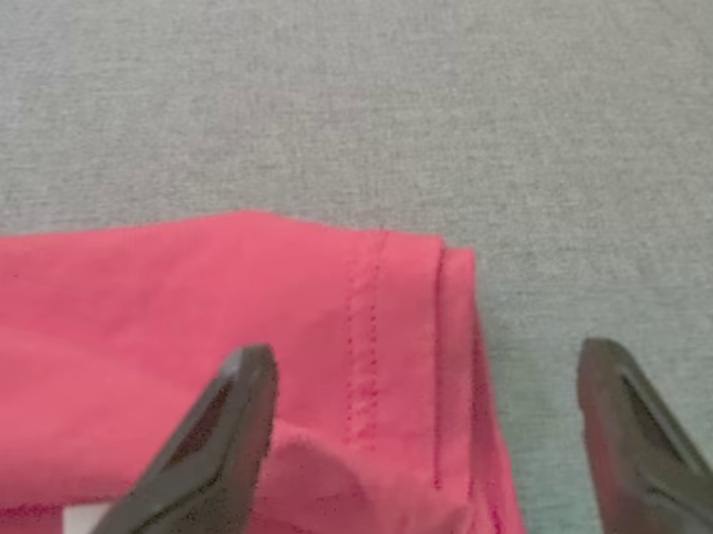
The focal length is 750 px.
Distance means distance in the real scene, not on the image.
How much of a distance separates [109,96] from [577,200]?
0.148m

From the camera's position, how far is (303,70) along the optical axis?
9.75 inches

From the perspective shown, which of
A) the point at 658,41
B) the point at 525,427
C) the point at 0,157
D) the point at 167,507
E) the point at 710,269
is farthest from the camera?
the point at 658,41

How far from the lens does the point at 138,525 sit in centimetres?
7.6

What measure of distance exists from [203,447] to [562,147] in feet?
0.527

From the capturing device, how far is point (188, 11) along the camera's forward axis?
10.99 inches

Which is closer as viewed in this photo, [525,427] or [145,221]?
[525,427]

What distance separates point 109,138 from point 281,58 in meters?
0.062

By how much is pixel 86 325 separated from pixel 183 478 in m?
0.094

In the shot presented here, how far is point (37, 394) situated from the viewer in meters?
0.150

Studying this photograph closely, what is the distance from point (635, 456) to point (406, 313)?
68mm

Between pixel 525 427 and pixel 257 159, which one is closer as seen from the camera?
pixel 525 427

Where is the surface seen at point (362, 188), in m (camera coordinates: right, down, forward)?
(0.002, -0.022, 0.210)

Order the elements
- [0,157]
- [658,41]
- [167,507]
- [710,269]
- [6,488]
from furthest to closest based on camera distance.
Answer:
[658,41] > [0,157] > [710,269] > [6,488] > [167,507]

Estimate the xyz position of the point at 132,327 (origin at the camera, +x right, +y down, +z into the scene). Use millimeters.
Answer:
(-48, 13, 165)

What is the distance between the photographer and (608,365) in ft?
0.315

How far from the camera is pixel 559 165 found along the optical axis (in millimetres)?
211

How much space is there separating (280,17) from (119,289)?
5.53 inches

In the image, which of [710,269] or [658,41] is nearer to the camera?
[710,269]

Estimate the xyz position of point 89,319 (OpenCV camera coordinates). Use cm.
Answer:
(-5.7, 1.2, 16.7)

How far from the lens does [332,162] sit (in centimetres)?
21.7

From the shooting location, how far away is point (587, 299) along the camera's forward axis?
18.1cm

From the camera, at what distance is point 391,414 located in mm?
141
